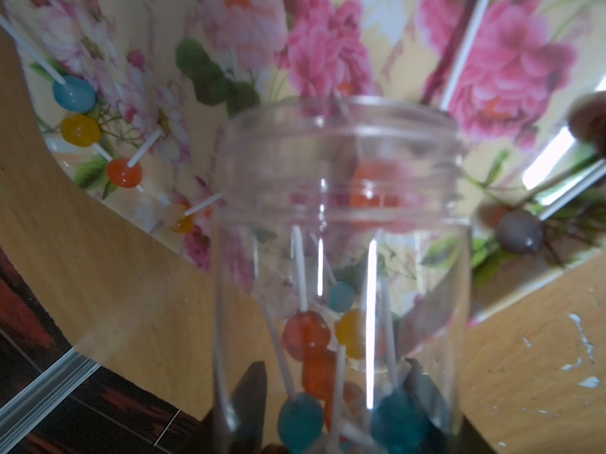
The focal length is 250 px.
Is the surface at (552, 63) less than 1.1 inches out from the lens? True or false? false
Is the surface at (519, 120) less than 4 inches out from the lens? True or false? true
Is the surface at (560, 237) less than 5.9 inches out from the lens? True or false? true
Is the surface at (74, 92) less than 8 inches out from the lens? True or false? true
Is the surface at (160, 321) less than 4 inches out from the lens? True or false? false
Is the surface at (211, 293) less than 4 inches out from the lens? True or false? false
